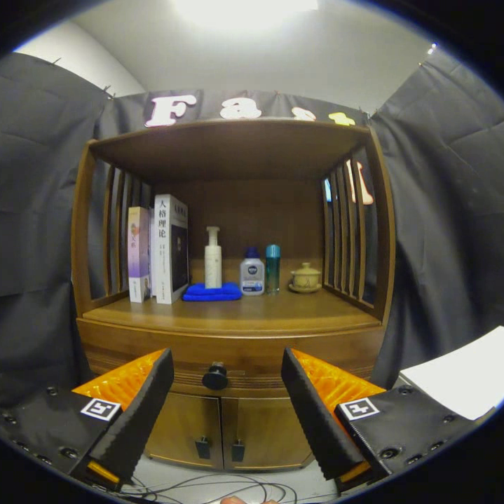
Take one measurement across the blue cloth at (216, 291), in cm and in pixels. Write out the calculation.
Real size: about 12.7 cm
Edge pixels: (185, 291), (240, 291)
Apparent size = 240 - 185 = 55 px
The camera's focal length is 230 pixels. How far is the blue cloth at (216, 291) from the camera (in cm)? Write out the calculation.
Depth = focal length * real size / apparent size = 230 * 12.7 / 55 = 53.1 cm
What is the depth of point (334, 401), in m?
0.075
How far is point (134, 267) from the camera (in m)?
0.473
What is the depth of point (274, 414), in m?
0.310
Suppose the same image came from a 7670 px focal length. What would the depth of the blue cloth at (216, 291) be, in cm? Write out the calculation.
Depth = focal length * real size / apparent size = 7670 * 12.7 / 55 = 1771.1 cm
